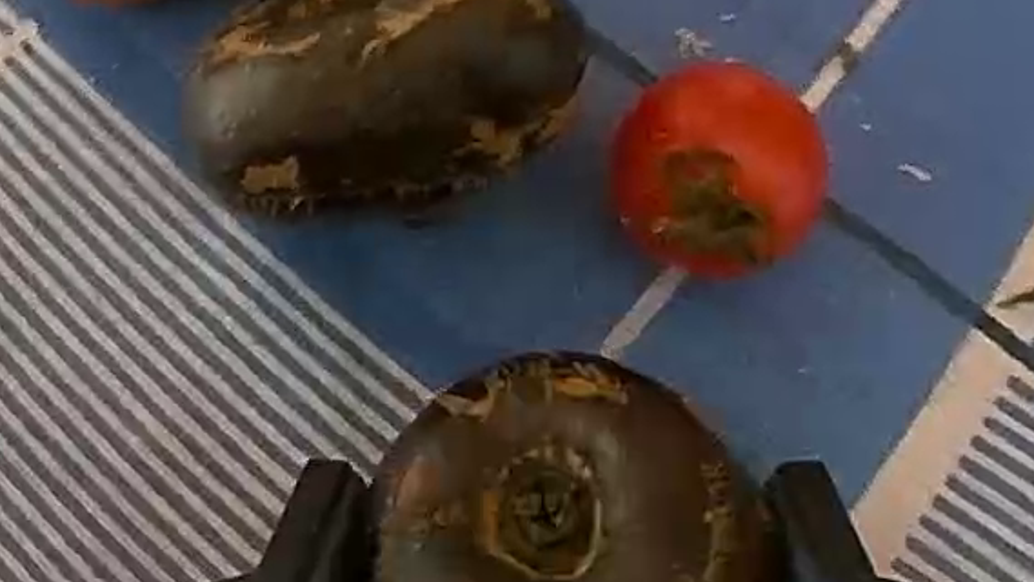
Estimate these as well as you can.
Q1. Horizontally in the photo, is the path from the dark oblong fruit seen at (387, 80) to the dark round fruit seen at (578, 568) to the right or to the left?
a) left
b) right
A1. b) right

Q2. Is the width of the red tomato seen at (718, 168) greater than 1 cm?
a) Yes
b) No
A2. a) Yes

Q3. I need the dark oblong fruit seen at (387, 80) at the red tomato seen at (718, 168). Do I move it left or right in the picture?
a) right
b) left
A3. a) right

